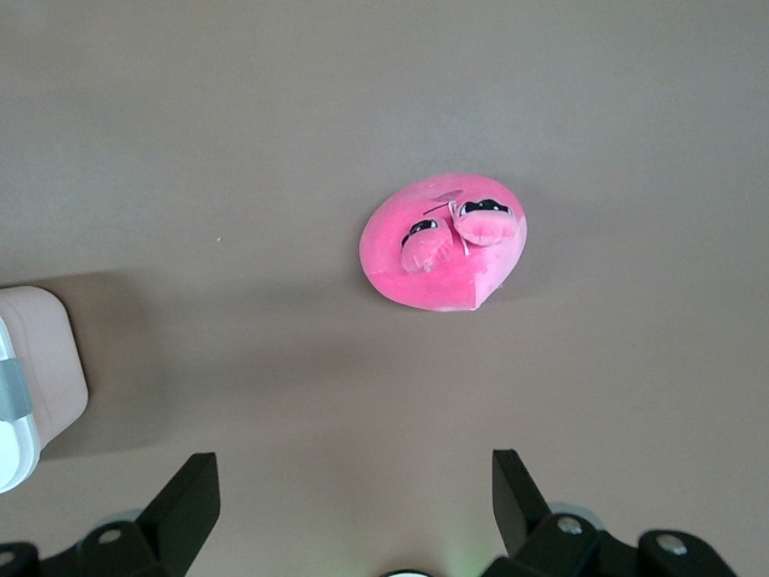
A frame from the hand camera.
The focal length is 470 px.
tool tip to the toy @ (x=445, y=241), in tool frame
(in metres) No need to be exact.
To land the fingertips on the toy @ (x=445, y=241), translate the gripper 0.06 m to the right, 0.07 m up and 0.25 m forward.
